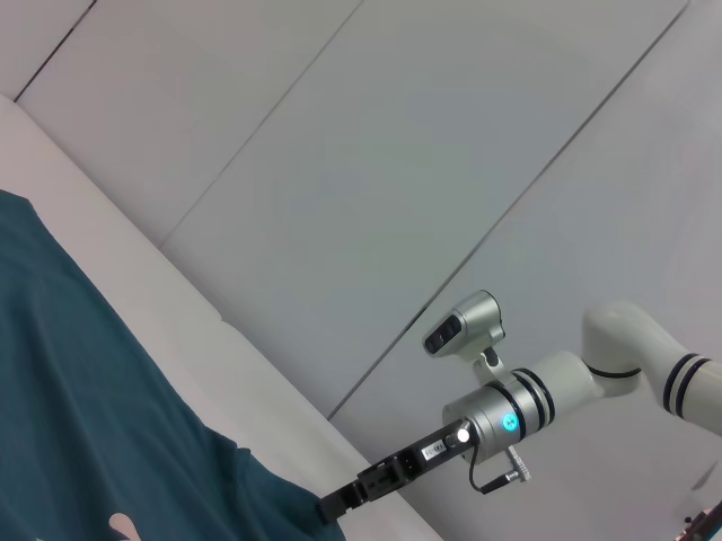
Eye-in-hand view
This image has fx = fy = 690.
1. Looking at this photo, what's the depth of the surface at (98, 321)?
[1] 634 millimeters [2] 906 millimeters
1
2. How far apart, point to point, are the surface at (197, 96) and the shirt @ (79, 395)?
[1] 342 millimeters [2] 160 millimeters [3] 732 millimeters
3
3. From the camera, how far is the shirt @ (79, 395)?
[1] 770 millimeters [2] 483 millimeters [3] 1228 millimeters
2
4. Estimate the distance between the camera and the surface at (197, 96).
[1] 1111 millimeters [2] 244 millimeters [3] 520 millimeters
1
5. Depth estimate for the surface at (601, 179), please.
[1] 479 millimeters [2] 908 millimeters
2
